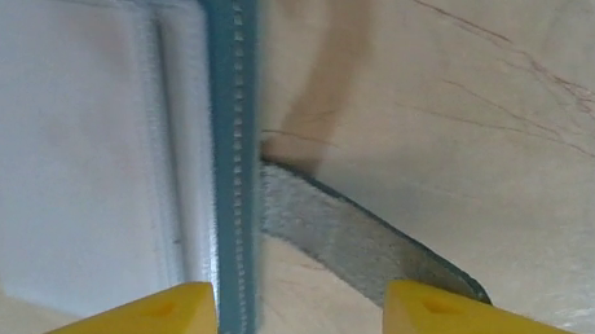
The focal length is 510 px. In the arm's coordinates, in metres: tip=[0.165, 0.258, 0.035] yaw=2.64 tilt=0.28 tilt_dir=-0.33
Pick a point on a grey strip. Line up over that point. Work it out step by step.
Grey strip: pixel (329, 227)
Going straight down, the gripper lands at: (325, 228)
Error right in the picture ≈ 0.001 m
Error up in the picture ≈ 0.000 m
Picture right, in the arm's axes = (cos(yaw), sin(yaw)) = (cos(2.64), sin(2.64)) = (-0.877, 0.481)
Picture up, in the arm's axes = (-sin(yaw), cos(yaw)) = (-0.481, -0.877)
Move = error right × picture right + error up × picture up = 0.001 × (-0.877, 0.481) + 0.000 × (-0.481, -0.877) = (-0.001, 0.000) m
New position = tip + move = (0.165, 0.258) + (-0.001, 0.000) = (0.164, 0.258) m
Length of the move = √((-0.001)² + 0.000²) = 0.001 m
Lined up already (within 0.02 m)? 0.001 < 0.02, so yes
